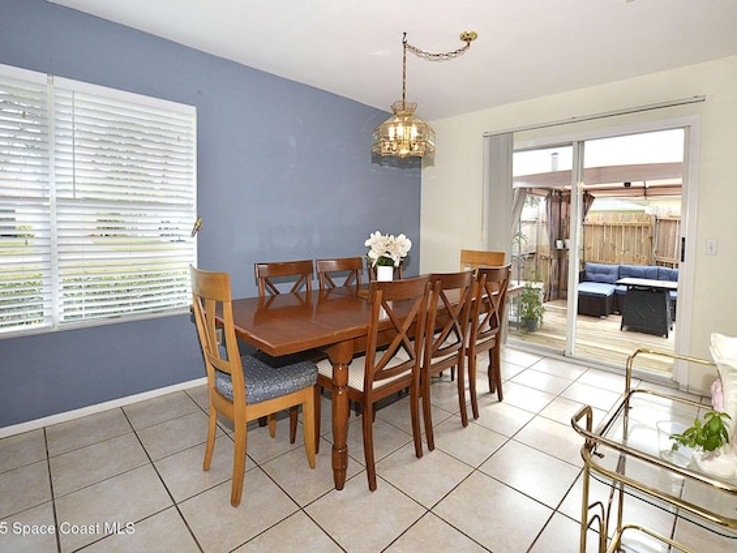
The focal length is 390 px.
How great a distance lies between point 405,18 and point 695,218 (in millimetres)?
2665

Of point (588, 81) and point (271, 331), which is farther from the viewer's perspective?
point (588, 81)

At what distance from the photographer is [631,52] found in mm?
2786

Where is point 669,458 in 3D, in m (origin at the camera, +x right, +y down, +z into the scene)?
(1.02, 0.61, 1.28)

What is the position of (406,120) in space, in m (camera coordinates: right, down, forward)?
(0.26, -1.08, 2.65)

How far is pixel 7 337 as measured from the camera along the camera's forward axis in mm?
2247

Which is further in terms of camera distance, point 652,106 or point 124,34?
point 652,106

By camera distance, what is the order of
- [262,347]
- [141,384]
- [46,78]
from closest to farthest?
[262,347] < [46,78] < [141,384]

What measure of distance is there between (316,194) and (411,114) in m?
1.35

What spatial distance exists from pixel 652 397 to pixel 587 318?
146 inches

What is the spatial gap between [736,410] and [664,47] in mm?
2736

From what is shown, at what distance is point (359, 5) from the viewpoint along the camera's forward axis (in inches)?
90.6

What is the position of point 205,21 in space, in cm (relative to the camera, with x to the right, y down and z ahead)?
(-105, -165, 251)

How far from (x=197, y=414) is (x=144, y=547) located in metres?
1.14

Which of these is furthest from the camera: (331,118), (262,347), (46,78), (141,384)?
(331,118)

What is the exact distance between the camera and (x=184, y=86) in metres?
2.87

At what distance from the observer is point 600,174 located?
365 cm

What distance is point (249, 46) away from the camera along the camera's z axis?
2.84 m

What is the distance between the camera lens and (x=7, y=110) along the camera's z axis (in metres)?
2.18

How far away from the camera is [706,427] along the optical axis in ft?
3.75

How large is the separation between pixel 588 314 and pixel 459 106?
3158mm

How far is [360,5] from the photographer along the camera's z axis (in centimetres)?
230

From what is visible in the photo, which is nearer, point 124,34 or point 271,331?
point 271,331
